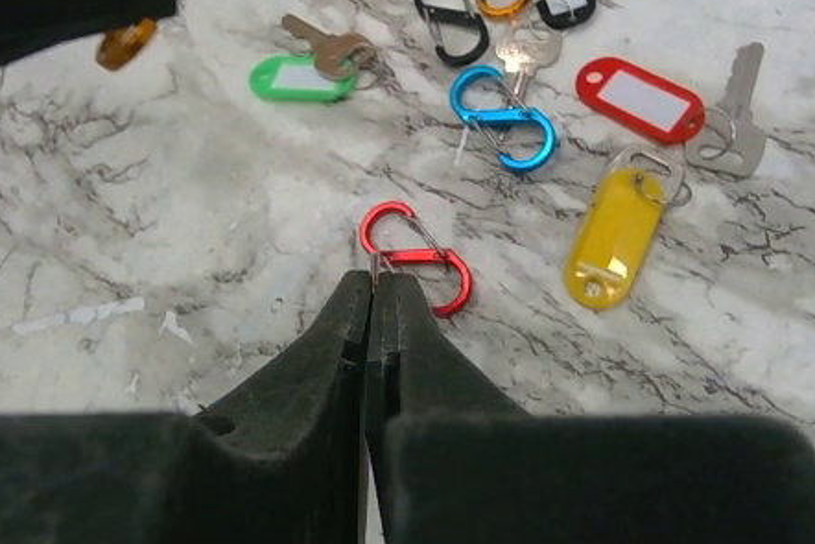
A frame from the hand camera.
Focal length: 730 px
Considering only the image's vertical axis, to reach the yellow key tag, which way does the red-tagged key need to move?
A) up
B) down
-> B)
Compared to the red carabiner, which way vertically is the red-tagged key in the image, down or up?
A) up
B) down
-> A)
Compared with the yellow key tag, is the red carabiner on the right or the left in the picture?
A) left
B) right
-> A)
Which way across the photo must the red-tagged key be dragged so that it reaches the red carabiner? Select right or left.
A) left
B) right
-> A)
